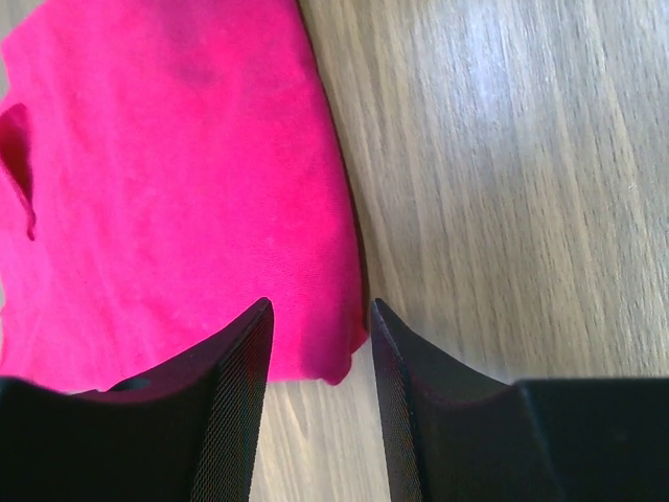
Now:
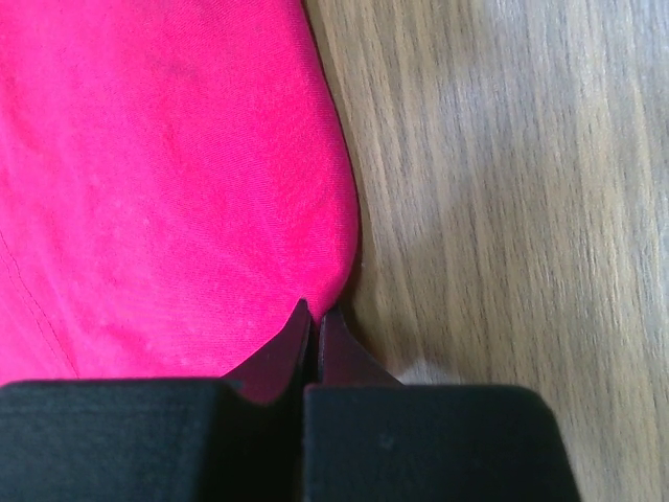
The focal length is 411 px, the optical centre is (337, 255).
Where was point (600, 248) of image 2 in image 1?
[535, 202]
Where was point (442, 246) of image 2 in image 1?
[415, 210]
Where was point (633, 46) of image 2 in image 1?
[548, 43]
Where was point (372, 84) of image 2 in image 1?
[358, 83]
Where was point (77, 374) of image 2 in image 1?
[116, 346]
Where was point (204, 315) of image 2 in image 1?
[224, 282]
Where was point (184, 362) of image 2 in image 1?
[204, 325]
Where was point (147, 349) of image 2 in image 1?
[174, 317]
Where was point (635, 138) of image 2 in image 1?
[554, 112]
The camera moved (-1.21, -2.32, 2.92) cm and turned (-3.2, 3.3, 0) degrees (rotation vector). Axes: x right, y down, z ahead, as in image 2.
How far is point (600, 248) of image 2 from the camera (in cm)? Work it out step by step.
Match in image 1: (535, 202)
Lens distortion: small
Corrected for the turn = (535, 202) rotated by (3.2, -3.3, 0) degrees = (508, 180)
Disparity in x = 508 - 600 = -92 px
Pixels from centre = 508 - 337 = 171 px
Depth = (focal length * move right - pixels from centre * move ahead) / disparity = (411 * (-1.21) - 171 * 2.92) / (-92) = (-497.31 - 499.32) / (-92) = -996.63 / (-92) = 10.8 cm
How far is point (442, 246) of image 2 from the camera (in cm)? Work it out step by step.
Match in image 1: (415, 210)
Lens distortion: small
Corrected for the turn = (415, 210) rotated by (3.2, -3.3, 0) degrees = (391, 187)
Disparity in y = 187 - 246 = -59 px
Pixels from centre = 187 - 255 = -68 px
Depth = (focal length * move down - pixels from centre * move ahead) / disparity = (411 * (-2.32) - (-68) * 2.92) / (-59) = (-953.52 - (-198.56)) / (-59) = -754.96 / (-59) = 12.8 cm
